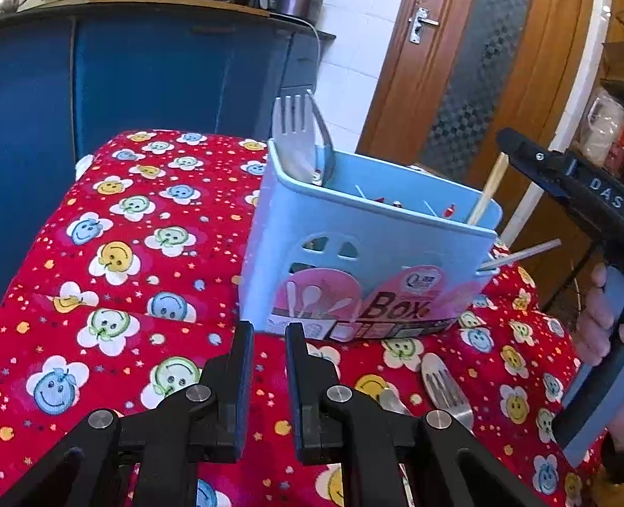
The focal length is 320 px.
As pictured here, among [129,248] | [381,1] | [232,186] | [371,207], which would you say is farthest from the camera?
[381,1]

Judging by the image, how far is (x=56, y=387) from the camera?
125mm

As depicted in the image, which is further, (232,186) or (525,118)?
(525,118)

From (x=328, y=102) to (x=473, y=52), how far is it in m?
0.762

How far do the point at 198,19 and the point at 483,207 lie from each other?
707 mm

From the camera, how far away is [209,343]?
0.617 ft

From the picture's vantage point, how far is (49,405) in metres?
0.116

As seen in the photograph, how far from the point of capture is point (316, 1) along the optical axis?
1066 mm

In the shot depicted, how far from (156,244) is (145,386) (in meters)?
0.122

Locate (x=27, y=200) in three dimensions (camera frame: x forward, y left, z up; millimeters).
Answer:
(392, 495, 93)

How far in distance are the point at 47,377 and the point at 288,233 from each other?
0.163 metres

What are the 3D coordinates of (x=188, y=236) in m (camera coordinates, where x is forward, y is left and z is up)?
(0.254, 0.103, 0.014)

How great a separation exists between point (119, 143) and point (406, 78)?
129.8 centimetres

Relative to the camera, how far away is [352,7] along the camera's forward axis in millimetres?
1154

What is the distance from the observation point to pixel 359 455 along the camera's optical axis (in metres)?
0.057

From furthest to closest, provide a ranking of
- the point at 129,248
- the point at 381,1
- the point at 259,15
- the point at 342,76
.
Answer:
the point at 342,76, the point at 381,1, the point at 259,15, the point at 129,248

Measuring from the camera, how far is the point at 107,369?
0.149 metres

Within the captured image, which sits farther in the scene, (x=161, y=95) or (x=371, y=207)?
(x=161, y=95)

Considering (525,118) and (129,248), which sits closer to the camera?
(129,248)

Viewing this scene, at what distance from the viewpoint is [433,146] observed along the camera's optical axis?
4.512 ft

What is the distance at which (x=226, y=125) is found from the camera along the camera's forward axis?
913mm

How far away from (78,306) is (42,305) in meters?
0.028

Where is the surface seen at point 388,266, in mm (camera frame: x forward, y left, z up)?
(180, -44, -8)
